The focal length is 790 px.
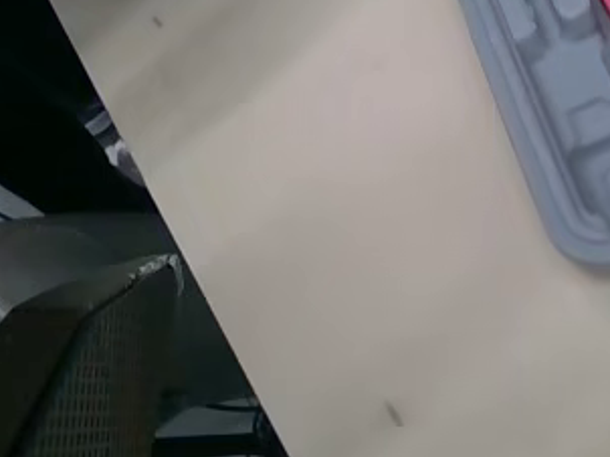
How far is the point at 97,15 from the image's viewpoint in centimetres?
31.9

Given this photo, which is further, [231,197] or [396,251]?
[231,197]

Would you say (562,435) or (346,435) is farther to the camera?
(346,435)

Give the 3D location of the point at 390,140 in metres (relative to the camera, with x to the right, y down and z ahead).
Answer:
(0.025, -0.026, 0.235)

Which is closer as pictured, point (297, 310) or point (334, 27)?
point (297, 310)

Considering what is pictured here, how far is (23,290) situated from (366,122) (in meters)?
0.199

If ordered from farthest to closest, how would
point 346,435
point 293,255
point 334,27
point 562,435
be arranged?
point 334,27 → point 293,255 → point 346,435 → point 562,435

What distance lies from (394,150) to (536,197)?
0.052 m

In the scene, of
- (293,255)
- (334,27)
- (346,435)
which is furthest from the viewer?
(334,27)

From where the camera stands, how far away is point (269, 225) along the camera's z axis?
0.787ft

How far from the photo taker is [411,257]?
0.713 ft

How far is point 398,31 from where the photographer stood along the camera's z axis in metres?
0.250

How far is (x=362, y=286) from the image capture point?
0.722 feet

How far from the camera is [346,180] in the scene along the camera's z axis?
23.5 centimetres

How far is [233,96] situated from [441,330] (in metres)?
0.111

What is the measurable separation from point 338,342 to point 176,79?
0.120m

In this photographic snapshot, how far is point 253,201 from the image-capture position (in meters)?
0.246

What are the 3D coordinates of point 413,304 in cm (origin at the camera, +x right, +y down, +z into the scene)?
(2.9, 2.0, 21.2)

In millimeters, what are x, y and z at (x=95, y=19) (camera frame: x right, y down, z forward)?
(-82, -82, 319)

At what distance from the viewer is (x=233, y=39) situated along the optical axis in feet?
0.917

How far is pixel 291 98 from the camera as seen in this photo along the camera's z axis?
0.256 metres

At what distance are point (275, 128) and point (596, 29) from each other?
0.101 meters

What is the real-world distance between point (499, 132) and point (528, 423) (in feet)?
0.268
